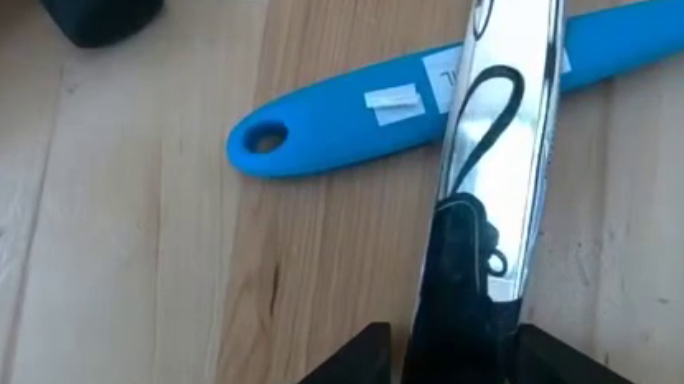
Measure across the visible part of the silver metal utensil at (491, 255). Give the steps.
Physical size: about 1.8 cm
Opposite edges: (429, 244), (528, 262)
Size in pixels = sqrt((528 - 429)^2 + (262 - 244)^2) = 101 px
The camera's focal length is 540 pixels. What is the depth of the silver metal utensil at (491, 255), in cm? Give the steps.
Distance from the camera = focal length * physical size / size in pixels = 540 * 1.8 / 101 = 9.6 cm
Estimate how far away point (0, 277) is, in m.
0.110
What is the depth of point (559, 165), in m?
0.108
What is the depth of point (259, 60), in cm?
11.1
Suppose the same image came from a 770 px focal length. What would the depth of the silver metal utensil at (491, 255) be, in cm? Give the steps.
Distance from the camera = focal length * physical size / size in pixels = 770 * 1.8 / 101 = 13.7 cm
